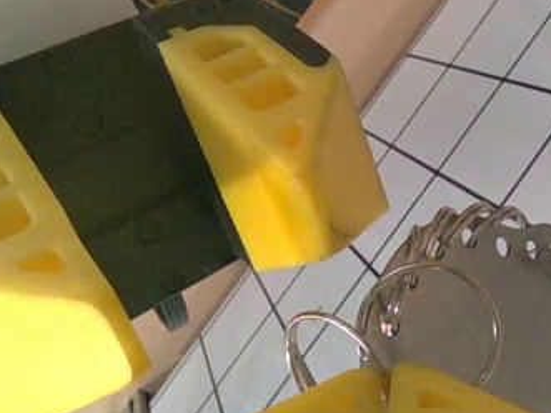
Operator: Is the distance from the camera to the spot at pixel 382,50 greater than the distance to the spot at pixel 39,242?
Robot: Yes.
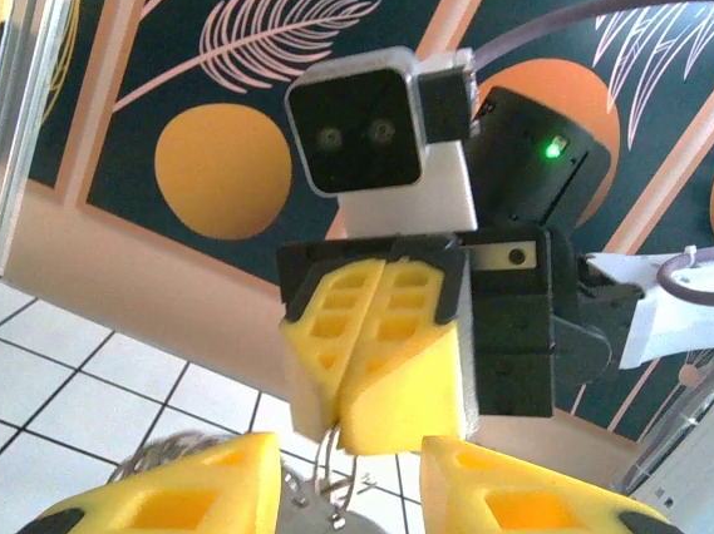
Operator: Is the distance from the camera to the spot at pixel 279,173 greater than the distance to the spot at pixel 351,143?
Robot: Yes.
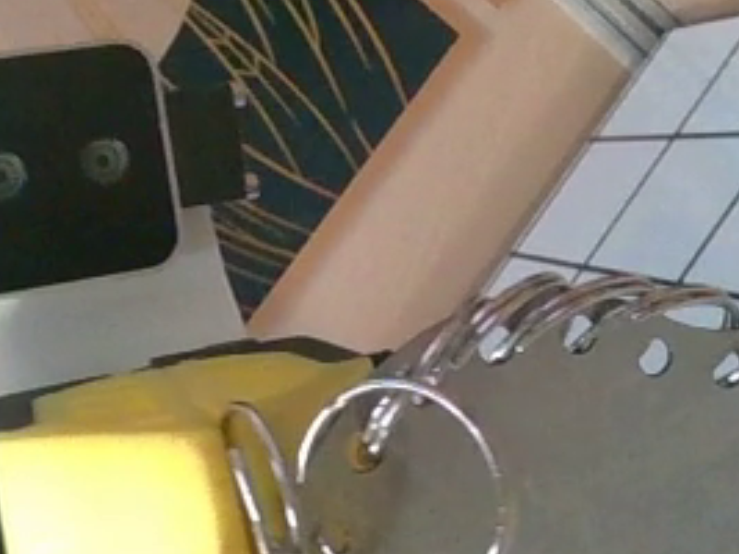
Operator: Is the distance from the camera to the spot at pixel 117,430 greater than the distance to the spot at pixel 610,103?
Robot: No.
